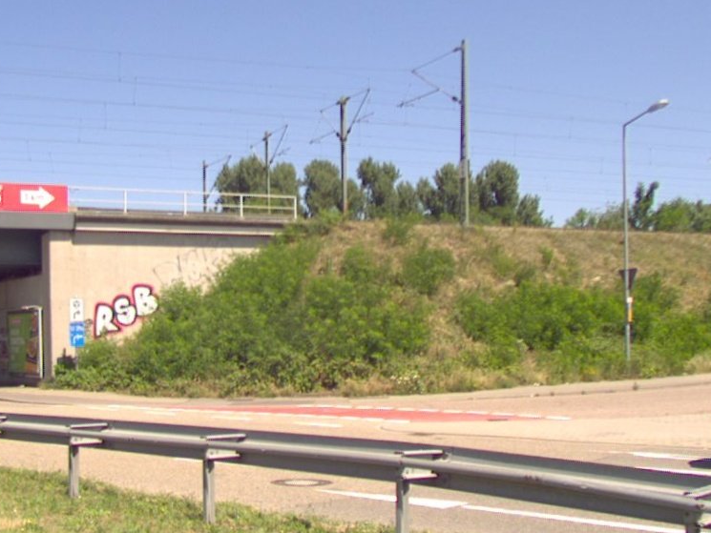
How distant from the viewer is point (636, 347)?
38245 millimetres

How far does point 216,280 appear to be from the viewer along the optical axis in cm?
3623

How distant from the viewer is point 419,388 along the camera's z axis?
30.4 m

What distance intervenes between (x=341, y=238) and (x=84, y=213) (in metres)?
10.7

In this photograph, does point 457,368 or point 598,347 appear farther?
point 598,347

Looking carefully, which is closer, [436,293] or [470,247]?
[436,293]

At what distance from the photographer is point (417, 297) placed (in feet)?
120

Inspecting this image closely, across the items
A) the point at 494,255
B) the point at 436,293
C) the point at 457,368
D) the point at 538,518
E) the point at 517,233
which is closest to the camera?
the point at 538,518

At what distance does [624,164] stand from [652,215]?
33268 mm

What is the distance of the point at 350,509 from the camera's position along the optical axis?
381 inches

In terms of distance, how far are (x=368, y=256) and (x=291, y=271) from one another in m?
3.44

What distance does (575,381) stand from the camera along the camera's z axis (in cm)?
3211

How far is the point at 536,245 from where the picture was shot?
152 feet

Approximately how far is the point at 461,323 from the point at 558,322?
349 cm

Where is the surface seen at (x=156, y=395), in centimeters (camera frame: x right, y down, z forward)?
(-670, 423, 3154)

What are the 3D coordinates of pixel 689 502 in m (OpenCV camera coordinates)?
(1.85, 1.30, 5.63)

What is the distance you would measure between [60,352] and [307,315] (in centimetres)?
1017

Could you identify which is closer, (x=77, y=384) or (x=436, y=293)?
(x=77, y=384)

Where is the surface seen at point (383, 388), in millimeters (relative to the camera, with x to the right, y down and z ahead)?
(825, 3743, 30234)

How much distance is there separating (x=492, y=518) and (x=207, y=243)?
31513 millimetres

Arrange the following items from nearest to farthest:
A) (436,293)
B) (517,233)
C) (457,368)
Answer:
1. (457,368)
2. (436,293)
3. (517,233)

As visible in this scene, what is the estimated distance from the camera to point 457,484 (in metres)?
7.05

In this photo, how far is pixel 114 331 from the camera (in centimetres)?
3709
